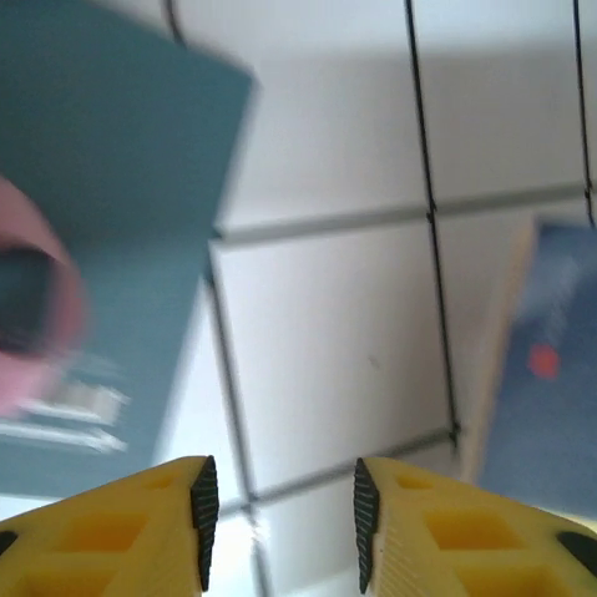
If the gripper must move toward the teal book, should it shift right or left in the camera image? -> left
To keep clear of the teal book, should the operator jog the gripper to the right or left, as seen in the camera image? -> right
